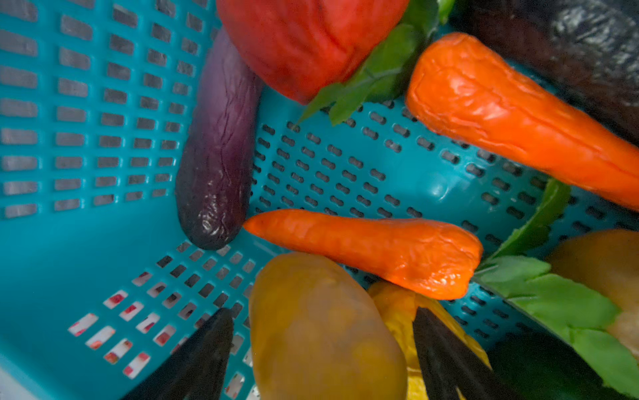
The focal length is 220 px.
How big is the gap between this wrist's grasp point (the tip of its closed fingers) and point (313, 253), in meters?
0.041

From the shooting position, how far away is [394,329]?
10.2cm

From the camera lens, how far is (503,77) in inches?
3.45

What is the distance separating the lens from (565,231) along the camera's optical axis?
4.68 inches

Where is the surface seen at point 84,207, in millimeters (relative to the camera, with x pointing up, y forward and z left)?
(-7, 112, 120)

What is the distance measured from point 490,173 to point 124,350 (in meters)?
0.197

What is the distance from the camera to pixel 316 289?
8.8 centimetres

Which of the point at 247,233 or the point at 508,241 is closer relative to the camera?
the point at 508,241

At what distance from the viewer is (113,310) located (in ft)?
0.361

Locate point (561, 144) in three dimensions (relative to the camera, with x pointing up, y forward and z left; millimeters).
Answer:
(18, 91, -97)

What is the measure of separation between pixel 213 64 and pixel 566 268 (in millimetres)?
188

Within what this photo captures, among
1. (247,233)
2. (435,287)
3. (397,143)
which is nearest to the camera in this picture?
(435,287)

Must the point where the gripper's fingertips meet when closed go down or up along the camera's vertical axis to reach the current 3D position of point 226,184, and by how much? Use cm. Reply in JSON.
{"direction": "up", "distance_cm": 5.5}

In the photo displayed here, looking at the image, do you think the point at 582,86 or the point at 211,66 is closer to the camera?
the point at 582,86

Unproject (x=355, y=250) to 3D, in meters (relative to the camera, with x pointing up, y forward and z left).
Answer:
(-0.029, 0.120, -0.018)

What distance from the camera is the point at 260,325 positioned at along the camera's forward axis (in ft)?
0.290

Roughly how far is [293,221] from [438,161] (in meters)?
0.089

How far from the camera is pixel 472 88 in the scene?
8.8cm

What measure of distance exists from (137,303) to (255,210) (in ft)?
0.258

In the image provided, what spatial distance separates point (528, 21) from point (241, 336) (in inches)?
7.21

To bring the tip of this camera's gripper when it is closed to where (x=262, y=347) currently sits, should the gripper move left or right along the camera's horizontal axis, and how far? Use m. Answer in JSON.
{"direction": "left", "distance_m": 0.021}

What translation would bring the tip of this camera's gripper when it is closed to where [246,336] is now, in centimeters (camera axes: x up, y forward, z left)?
(-2.3, 2.9, 4.1)

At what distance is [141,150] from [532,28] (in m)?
0.183

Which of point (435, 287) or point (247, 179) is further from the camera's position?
point (247, 179)

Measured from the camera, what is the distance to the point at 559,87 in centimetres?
9.6

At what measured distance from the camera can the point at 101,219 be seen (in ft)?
0.395

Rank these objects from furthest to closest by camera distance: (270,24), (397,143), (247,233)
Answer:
(247,233)
(397,143)
(270,24)
